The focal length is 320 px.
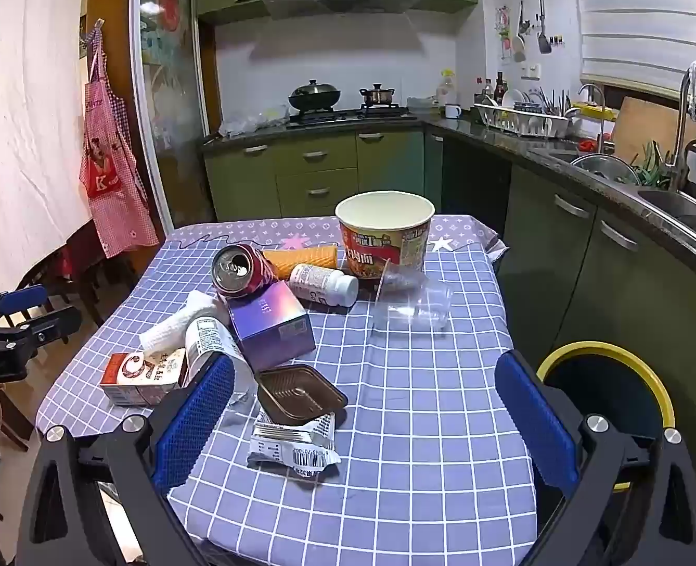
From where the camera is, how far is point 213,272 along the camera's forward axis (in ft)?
1.141

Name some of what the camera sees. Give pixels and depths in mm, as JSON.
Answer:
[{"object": "bench", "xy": [415, 445], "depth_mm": 253}]

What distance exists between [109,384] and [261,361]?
18.6 cm

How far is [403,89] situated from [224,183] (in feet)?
4.600

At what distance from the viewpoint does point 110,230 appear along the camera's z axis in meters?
1.071

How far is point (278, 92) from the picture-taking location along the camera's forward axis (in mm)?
1893

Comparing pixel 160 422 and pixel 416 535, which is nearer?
pixel 160 422

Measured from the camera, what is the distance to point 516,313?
1.057 m

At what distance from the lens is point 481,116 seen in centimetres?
140.5

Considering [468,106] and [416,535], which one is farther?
[468,106]

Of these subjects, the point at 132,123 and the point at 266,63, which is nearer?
the point at 132,123

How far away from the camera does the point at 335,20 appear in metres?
1.636

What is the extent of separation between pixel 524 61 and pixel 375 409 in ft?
6.297

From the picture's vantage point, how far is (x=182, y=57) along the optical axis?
4.082 feet

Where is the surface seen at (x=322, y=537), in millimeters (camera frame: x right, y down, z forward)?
(-21, 196, 188)

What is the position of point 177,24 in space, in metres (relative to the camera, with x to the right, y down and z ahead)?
(-0.917, -1.324, 1.078)

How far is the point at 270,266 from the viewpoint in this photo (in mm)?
392

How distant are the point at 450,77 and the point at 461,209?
4.193 feet
